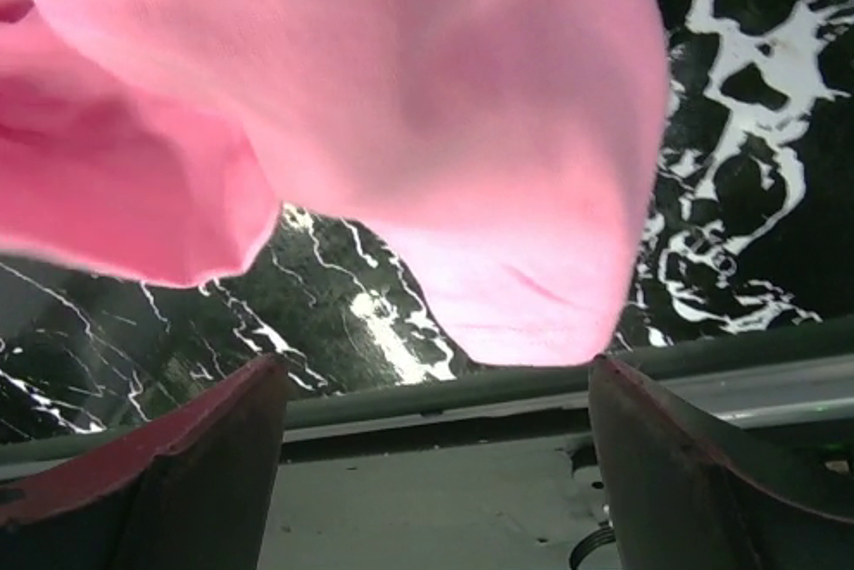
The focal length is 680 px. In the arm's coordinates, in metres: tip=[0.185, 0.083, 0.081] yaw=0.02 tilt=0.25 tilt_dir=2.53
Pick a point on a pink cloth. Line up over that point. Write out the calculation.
Pink cloth: at (144, 52)
Going straight down, the gripper lands at: (471, 240)
Error right in the picture ≈ -0.052 m
Error up in the picture ≈ 0.067 m
Picture right, in the arm's axes = (cos(yaw), sin(yaw)) = (cos(0.02), sin(0.02)) = (1.000, 0.020)
Picture up, in the arm's axes = (-sin(yaw), cos(yaw)) = (-0.020, 1.000)
Move = error right × picture right + error up × picture up = -0.052 × (1.000, 0.020) + 0.067 × (-0.020, 1.000) = (-0.053, 0.066) m
Goal = tip + move = (0.185, 0.083) + (-0.053, 0.066) = (0.132, 0.149) m
Distance to move = √((-0.053)² + 0.066²) = 0.085 m
Already lined up (within 0.02 m)? 0.085 ≥ 0.02, so no
